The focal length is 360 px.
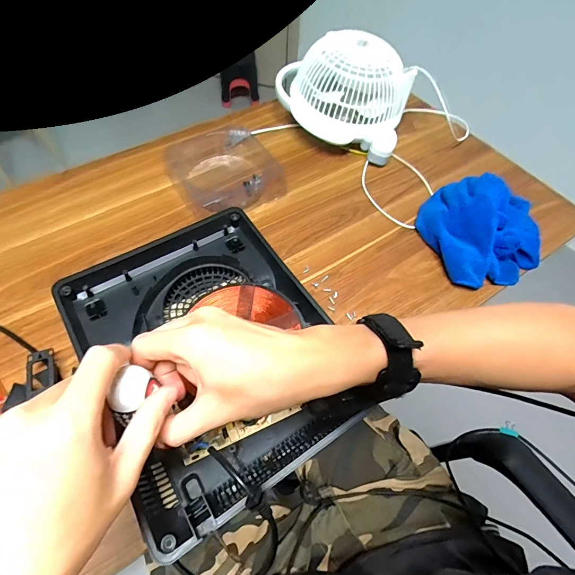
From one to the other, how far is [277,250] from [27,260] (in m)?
0.38

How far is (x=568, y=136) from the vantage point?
1.856 ft

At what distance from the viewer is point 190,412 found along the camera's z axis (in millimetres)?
241

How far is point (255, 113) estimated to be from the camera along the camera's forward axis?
0.78m

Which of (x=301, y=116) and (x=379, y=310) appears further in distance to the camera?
(x=301, y=116)

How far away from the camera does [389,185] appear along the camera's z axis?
693mm

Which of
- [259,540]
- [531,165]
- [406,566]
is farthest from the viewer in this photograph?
[531,165]

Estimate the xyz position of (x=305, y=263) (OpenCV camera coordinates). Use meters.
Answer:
(0.029, -0.038, 0.557)

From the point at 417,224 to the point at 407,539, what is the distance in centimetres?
47.3

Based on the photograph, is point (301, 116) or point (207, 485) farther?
point (301, 116)

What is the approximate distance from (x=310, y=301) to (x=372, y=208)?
26.5 cm

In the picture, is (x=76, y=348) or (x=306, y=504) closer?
(x=76, y=348)

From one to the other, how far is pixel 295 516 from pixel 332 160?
61.3cm

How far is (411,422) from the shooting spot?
69.9 cm

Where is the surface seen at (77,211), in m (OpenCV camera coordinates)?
(-0.349, -0.126, 0.589)

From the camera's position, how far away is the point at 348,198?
650mm

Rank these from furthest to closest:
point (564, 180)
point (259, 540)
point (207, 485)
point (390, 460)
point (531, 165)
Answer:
1. point (531, 165)
2. point (564, 180)
3. point (390, 460)
4. point (259, 540)
5. point (207, 485)

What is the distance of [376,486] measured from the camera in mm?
524

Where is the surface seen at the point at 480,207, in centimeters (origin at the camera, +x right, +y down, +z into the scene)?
(29.4, -12.2, 54.2)

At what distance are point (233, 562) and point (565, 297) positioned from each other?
60.0 cm

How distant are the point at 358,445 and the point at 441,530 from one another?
0.495 feet

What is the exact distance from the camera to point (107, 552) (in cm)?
36.4

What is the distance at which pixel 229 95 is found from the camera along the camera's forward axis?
2.17 m
